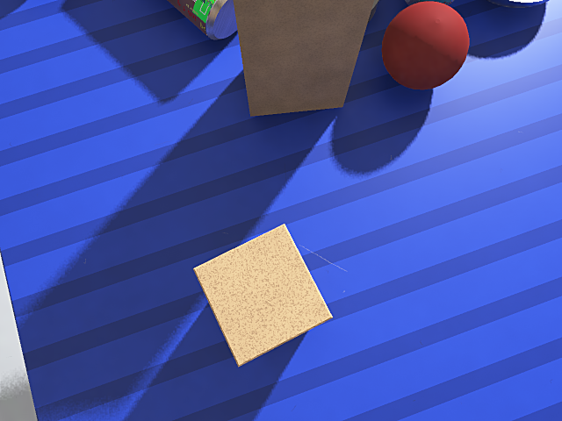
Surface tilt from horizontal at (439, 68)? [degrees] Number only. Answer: 62
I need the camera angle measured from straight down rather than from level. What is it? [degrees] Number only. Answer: 13
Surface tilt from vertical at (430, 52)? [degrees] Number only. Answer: 52
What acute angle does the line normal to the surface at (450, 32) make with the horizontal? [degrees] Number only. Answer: 69
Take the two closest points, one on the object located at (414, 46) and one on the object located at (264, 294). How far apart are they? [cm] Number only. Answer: 16.3
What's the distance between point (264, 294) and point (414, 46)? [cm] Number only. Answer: 22.2
